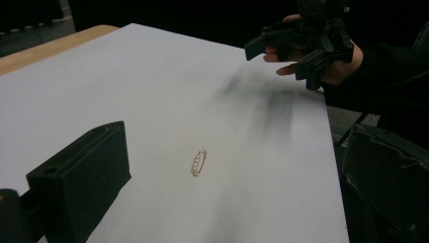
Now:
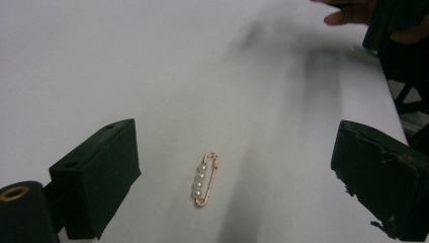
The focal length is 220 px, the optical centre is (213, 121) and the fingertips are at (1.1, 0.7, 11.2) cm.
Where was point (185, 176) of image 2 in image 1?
[186, 162]
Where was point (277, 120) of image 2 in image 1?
[246, 134]
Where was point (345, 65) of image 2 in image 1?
[298, 100]
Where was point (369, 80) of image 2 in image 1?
[314, 110]
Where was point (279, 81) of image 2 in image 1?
[249, 112]
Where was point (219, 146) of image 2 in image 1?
[207, 147]
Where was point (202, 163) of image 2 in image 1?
[198, 154]
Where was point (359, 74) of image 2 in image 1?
[307, 106]
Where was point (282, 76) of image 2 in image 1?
[252, 109]
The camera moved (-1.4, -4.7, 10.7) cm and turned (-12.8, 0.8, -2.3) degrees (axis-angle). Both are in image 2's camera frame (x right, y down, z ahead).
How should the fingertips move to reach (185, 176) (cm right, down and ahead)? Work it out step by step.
Same point in image 1: (186, 162)
Lens distortion: small
Corrected for the turn = (186, 162) rotated by (12.8, -0.8, 2.3) degrees = (183, 111)
Parallax in y = 111 − 176 = -65 px
Pixels from centre = 111 − 121 = -10 px
Depth = (focal length × move down − pixels from centre × move ahead) ÷ parallax = (220 × (-4.7) − (-10) × 10.7) ÷ (-65) = (-1034 − (-107)) ÷ (-65) = -927 ÷ (-65) = 14.3 cm
Right of the camera = (x − centre x) × depth ÷ focal length = (185 − 213) × 14.3 ÷ 220 = -1.8 cm
Down from the camera = (y − centre y) × depth ÷ focal length = (176 − 121) × 14.3 ÷ 220 = 3.6 cm
Offset = (right, down, depth) − fingertips = (-1.8, 3.6, 14.3) − (1.1, 0.7, 11.2) = (-2.9, 2.9, 3.1) cm
Would closing now pinch that exact spot? no
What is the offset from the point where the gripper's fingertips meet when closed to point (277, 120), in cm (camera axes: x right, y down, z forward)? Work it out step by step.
Same point in image 1: (246, 134)
Lens distortion: small
Corrected for the turn = (246, 134) rotated by (12.8, -0.8, 2.3) degrees = (244, 86)
Parallax in y = 86 − 120 = -34 px
Pixels from centre = 86 − 121 = -35 px
Depth = (focal length × move down − pixels from centre × move ahead) ÷ parallax = (220 × (-4.7) − (-35) × 10.7) ÷ (-34) = (-1034 − (-374.5)) ÷ (-34) = -659.5 ÷ (-34) = 19.4 cm
Right of the camera = (x − centre x) × depth ÷ focal length = (277 − 213) × 19.4 ÷ 220 = 5.6 cm
Down from the camera = (y − centre y) × depth ÷ focal length = (120 − 121) × 19.4 ÷ 220 = -0.1 cm
Offset = (right, down, depth) − fingertips = (5.6, -0.1, 19.4) − (1.1, 0.7, 11.2) = (4.5, -0.8, 8.2) cm
Would closing now pinch that exact spot? no
